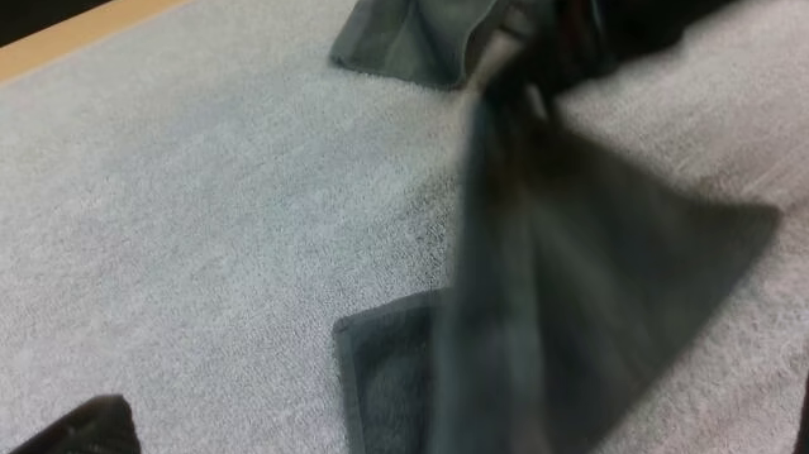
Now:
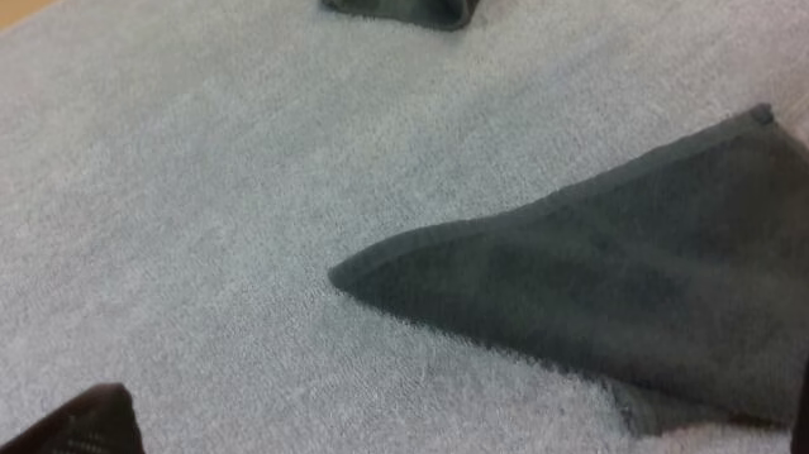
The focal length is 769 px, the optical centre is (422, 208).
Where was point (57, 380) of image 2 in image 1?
[58, 391]
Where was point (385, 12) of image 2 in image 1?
[389, 71]
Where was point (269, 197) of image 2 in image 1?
[269, 233]
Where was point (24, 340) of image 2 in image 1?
[29, 353]
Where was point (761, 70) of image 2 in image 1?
[734, 140]
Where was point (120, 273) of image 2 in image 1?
[125, 296]
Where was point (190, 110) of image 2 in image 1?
[202, 150]
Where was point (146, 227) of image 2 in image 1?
[152, 254]
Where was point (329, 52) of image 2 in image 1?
[335, 104]
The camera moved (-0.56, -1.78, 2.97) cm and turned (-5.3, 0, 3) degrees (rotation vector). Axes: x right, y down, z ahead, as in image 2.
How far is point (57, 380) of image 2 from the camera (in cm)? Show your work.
Match in image 1: (58, 391)
Lens distortion: small
With the camera's turn undone = (58, 391) rotated by (5.3, 0, -3) degrees = (73, 336)
Disparity in y = 336 − 380 = -44 px
Pixels from centre = 336 − 208 = 128 px
Depth = (focal length × move down − pixels from centre × move ahead) / disparity = (769 × (-1.78) − 128 × 2.97) / (-44) = (-1368.82 − 380.16) / (-44) = -1748.98 / (-44) = 39.7 cm
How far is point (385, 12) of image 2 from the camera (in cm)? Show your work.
Match in image 1: (389, 71)
Lens distortion: small
With the camera's turn undone = (389, 71) rotated by (5.3, 0, -3) degrees = (379, -2)
Disparity in y = -2 − 12 = -14 px
Pixels from centre = -2 − 208 = -210 px
Depth = (focal length × move down − pixels from centre × move ahead) / disparity = (769 × (-1.78) − (-210) × 2.97) / (-14) = (-1368.82 − (-623.7)) / (-14) = -745.12 / (-14) = 53.2 cm
